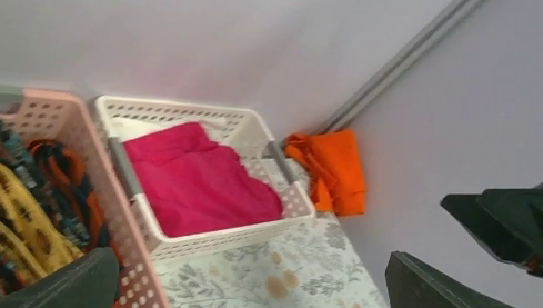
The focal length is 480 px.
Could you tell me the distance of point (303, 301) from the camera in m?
0.708

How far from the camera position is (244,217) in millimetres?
656

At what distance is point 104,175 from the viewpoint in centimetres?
51.6

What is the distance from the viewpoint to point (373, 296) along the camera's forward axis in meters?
0.833

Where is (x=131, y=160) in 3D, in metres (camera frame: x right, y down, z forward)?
(-0.167, 0.009, 0.565)

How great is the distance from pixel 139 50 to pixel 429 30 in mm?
534

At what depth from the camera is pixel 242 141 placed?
79.1 cm

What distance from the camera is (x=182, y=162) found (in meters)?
0.640

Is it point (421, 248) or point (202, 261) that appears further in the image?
point (421, 248)

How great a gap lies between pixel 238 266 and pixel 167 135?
208 mm

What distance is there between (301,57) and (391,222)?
14.72 inches

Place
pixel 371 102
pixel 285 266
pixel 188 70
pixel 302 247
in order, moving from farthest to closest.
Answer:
1. pixel 371 102
2. pixel 302 247
3. pixel 285 266
4. pixel 188 70

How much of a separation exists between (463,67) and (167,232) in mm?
587

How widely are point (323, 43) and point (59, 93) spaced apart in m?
0.391

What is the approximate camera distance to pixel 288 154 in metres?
0.940

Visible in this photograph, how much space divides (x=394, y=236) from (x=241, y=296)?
15.30 inches

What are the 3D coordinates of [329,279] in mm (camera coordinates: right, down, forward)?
(96, 209, 782)

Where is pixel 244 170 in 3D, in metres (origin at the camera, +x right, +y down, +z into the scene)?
(-0.040, 0.026, 0.714)

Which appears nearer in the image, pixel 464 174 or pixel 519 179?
pixel 519 179

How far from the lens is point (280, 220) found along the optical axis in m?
0.655

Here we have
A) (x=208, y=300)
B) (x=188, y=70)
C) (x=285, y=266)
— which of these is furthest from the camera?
(x=285, y=266)

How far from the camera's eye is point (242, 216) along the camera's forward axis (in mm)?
654

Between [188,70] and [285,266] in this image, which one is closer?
[188,70]
